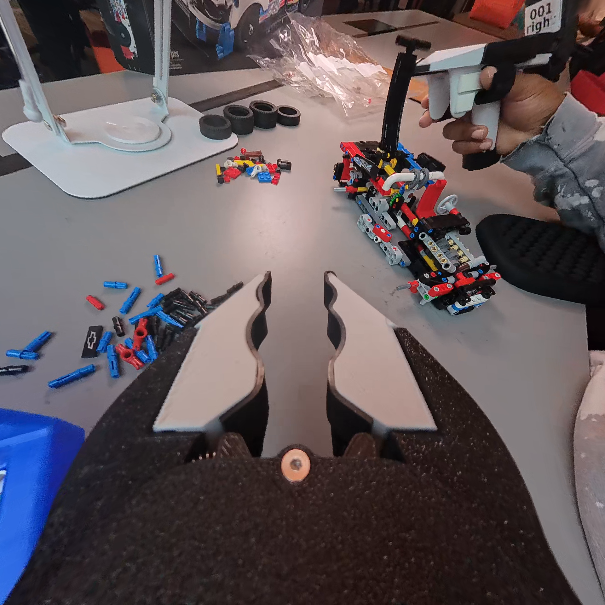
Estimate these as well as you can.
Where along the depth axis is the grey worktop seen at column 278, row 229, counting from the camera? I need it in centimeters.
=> Approximately 28.2 cm
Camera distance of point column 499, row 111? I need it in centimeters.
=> Approximately 31.3 cm
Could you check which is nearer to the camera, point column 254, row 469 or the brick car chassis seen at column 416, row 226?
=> Point column 254, row 469
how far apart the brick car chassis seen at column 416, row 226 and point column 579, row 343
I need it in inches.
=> Approximately 8.2 in
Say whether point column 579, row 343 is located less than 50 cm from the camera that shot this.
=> Yep
